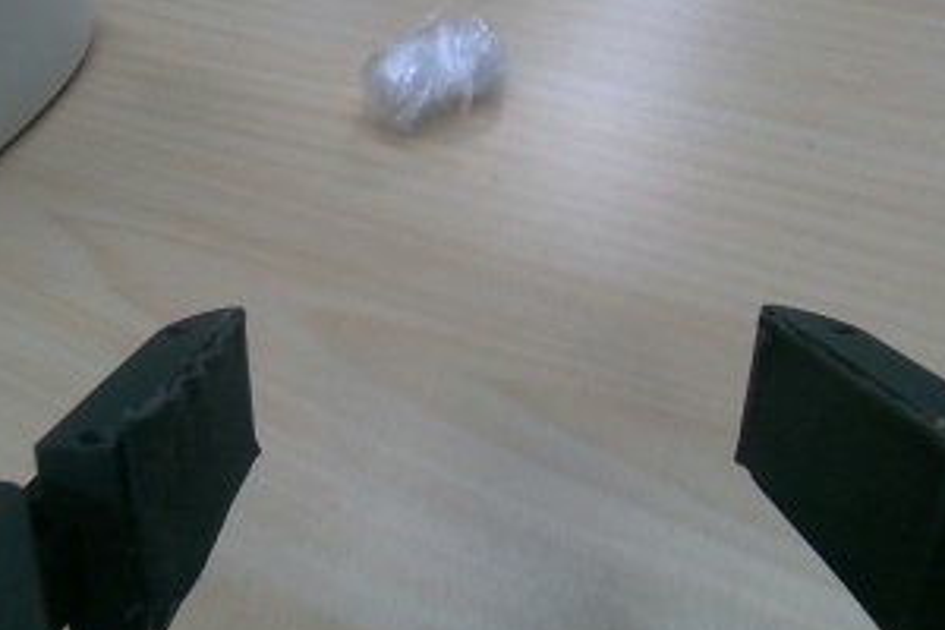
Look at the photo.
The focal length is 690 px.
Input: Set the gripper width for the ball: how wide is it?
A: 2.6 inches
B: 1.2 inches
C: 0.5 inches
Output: B
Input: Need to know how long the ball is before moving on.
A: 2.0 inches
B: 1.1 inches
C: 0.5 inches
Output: A
